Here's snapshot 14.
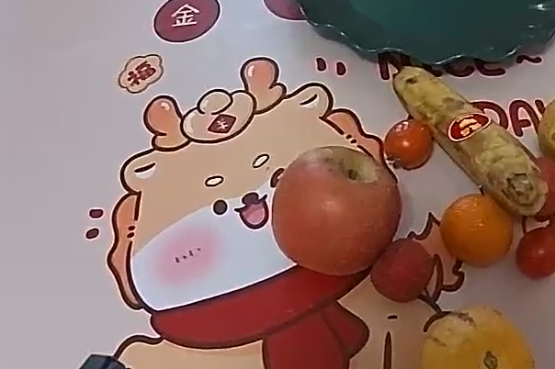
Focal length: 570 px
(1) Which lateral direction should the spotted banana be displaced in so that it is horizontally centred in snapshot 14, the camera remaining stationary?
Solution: Left.
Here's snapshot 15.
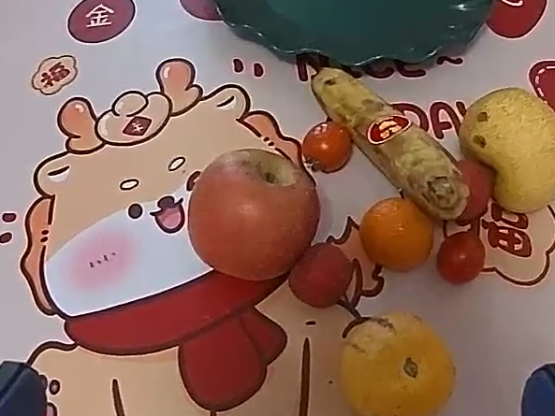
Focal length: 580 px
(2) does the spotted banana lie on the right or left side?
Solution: Right.
